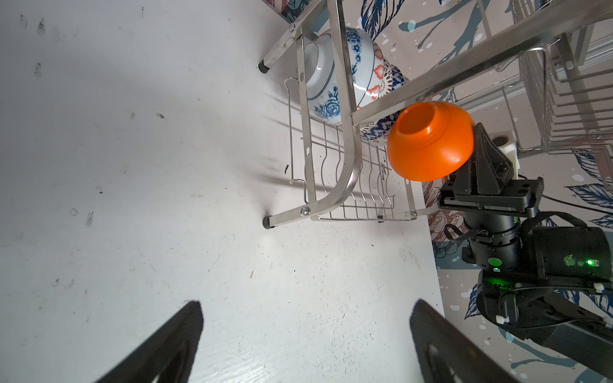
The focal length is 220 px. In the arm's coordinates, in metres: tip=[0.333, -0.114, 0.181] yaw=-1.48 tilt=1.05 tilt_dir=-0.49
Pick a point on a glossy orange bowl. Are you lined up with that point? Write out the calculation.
Glossy orange bowl: at (431, 142)
Where the gripper would land, going straight down: (182, 288)
Offset right in the image ≈ 0.195 m
Offset up in the image ≈ 0.148 m
Image right, in the arm's axes = (cos(yaw), sin(yaw)) = (cos(-1.48), sin(-1.48)) = (0.091, -0.996)
Image up, in the arm's axes = (-sin(yaw), cos(yaw)) = (0.996, 0.091)
Move = offset right · image right + offset up · image up = 0.195 · (0.091, -0.996) + 0.148 · (0.996, 0.091) = (0.165, -0.181) m
Target = tip + move = (0.333, -0.114) + (0.165, -0.181) = (0.498, -0.295) m
Length of the move = √(0.165² + (-0.181)²) = 0.245 m
Lined up (within 0.02 m)? 0.245 ≥ 0.02, so no
